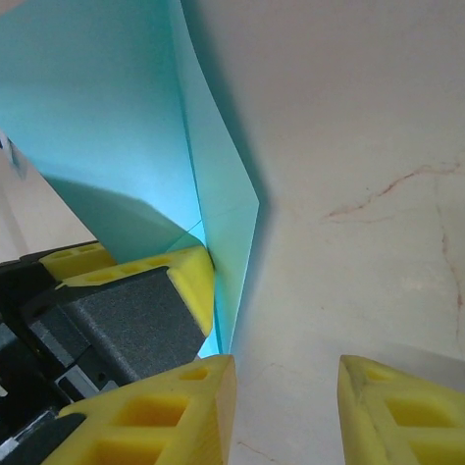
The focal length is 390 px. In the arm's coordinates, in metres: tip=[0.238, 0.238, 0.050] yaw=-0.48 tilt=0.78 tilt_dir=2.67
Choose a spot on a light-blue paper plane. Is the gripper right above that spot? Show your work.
Light-blue paper plane: pixel (94, 85)
Going straight down, the gripper lands at: (378, 301)
Error right in the picture ≈ -0.112 m
Error up in the picture ≈ 0.057 m
Picture right, in the arm's axes = (cos(yaw), sin(yaw)) = (cos(-0.48), sin(-0.48)) = (0.887, -0.462)
Picture up, in the arm's axes = (-sin(yaw), cos(yaw)) = (0.462, 0.887)
Move = error right · picture right + error up · picture up = -0.112 · (0.887, -0.462) + 0.057 · (0.462, 0.887) = (-0.073, 0.102) m
Goal = tip + move = (0.238, 0.238) + (-0.073, 0.102) = (0.165, 0.340) m
Distance to move = √((-0.073)² + 0.102²) = 0.125 m
Lined up (within 0.02 m)? 0.125 ≥ 0.02, so no
